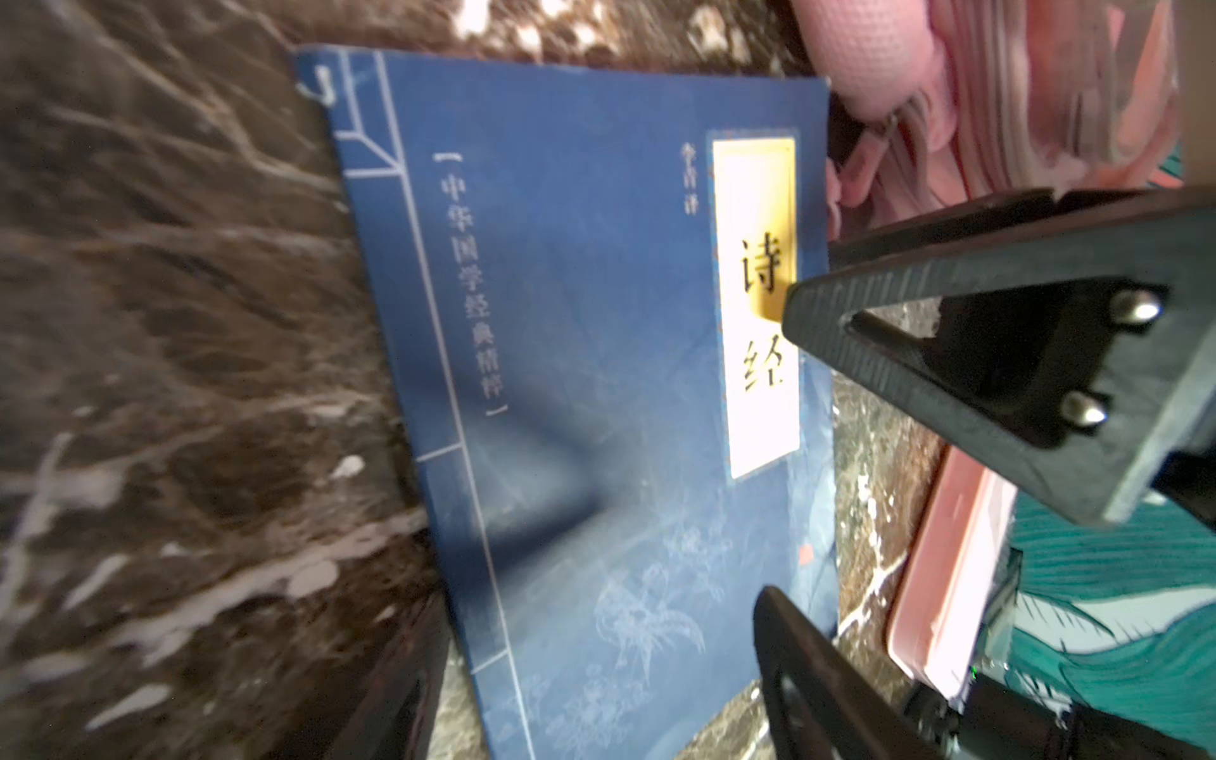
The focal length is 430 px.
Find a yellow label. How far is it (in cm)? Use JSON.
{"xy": [753, 164], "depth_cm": 11.8}
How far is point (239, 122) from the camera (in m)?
0.07
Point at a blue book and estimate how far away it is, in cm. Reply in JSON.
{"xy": [589, 217], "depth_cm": 9.6}
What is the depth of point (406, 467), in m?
0.09
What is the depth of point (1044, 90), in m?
0.16
